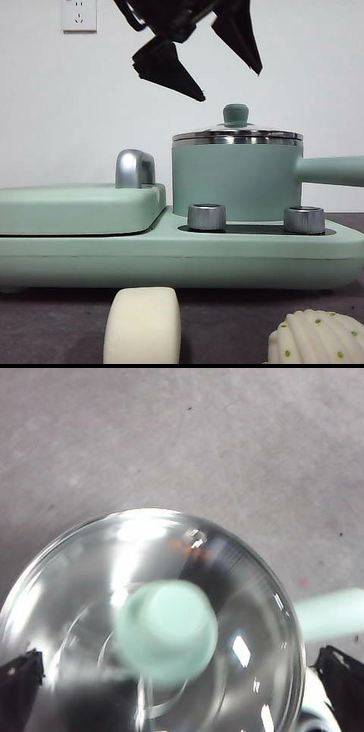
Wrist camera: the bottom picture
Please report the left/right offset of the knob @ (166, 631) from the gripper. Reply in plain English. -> Probably 0.7 centimetres to the left.
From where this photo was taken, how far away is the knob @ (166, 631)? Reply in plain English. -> I'd estimate 15.7 centimetres.
